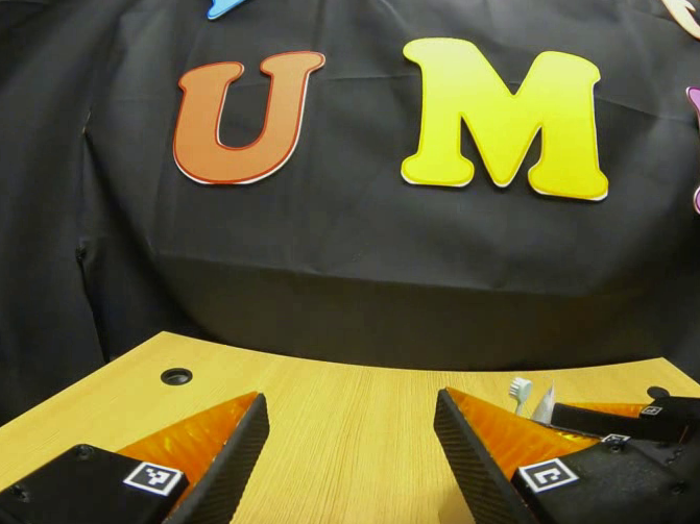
Prompt: Point (485, 69) closer than point (478, 419)?
Response: No

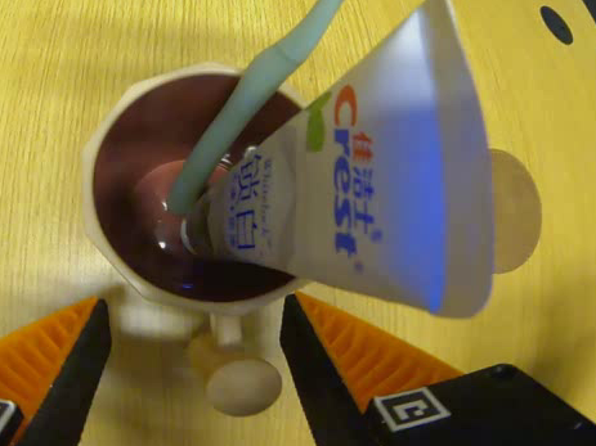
Prompt: Point (532, 223) closer than point (19, 152)?
Response: No

